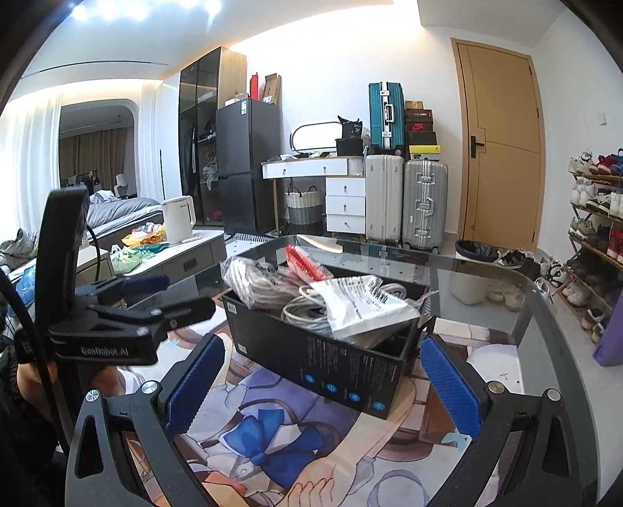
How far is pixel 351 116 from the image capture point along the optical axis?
1961 mm

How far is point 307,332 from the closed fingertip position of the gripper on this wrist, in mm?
44

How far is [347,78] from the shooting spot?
1802mm

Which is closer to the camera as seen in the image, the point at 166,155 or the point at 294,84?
the point at 294,84

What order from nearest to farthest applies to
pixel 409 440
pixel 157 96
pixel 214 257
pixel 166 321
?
pixel 166 321 < pixel 409 440 < pixel 214 257 < pixel 157 96

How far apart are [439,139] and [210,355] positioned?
7.796ft

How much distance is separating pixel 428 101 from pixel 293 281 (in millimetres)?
2341

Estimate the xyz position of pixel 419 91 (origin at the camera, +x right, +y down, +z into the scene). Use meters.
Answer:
(0.892, -1.657, 1.634)

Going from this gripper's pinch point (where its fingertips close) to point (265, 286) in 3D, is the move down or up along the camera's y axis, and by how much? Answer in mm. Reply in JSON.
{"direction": "up", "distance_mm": 23}

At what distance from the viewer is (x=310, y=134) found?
7.039 ft

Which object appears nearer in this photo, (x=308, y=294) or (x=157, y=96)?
(x=308, y=294)

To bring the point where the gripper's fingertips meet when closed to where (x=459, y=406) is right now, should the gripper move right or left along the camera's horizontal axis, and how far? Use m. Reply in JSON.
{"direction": "right", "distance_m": 0.048}

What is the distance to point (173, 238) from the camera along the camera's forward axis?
3.326ft

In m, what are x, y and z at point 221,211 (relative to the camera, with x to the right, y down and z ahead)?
(-1.132, -0.652, 2.443)

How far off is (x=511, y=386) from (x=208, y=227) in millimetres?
3099

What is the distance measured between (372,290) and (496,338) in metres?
0.204

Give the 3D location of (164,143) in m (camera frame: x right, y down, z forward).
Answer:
(-2.207, -1.756, 2.420)

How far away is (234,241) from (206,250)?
1.228 metres

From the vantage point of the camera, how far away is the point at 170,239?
1.014 meters

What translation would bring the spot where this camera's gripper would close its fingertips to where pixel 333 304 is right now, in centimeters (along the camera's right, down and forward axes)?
(0.7, -1.1, 4.9)

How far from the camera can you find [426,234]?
5.680ft

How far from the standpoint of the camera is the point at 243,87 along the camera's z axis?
82.93 inches

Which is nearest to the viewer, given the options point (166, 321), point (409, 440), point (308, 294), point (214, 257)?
point (166, 321)

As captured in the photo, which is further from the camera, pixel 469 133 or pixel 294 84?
pixel 294 84

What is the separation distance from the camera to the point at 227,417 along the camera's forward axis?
166mm

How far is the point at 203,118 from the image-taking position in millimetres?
2127

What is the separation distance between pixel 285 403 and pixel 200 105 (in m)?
3.142
